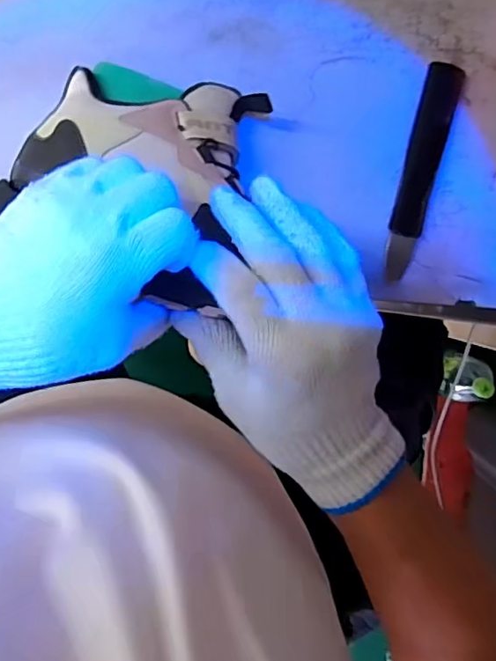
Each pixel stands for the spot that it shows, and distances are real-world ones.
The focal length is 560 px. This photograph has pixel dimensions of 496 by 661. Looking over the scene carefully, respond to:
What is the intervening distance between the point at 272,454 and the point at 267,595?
0.231ft

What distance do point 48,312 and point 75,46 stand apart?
240 millimetres

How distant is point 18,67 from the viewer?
39.1cm

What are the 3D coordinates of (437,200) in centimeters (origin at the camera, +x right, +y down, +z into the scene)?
(14.5, -10.2, 42.4)

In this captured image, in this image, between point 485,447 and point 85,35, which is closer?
point 85,35

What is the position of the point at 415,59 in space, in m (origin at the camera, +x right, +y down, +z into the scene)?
(0.129, -0.209, 0.411)

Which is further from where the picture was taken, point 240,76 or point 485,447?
point 485,447

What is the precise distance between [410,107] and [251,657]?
0.365 m

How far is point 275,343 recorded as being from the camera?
285 mm

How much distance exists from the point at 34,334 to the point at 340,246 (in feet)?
0.579

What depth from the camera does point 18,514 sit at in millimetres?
248

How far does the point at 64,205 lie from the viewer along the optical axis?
0.891 feet

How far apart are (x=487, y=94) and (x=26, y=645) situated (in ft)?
1.453

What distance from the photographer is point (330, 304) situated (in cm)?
30.4

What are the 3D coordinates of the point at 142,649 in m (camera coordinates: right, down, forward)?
(-0.038, 0.112, 0.214)

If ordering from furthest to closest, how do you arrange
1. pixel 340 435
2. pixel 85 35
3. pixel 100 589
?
pixel 85 35
pixel 340 435
pixel 100 589

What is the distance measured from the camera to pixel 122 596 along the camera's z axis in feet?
0.740

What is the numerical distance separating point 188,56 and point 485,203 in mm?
253

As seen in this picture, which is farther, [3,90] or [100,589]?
[3,90]

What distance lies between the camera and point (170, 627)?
0.225m

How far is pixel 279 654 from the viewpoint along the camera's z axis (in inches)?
10.17

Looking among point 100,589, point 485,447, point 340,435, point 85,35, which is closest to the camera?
point 100,589

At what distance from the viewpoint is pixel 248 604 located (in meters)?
0.269
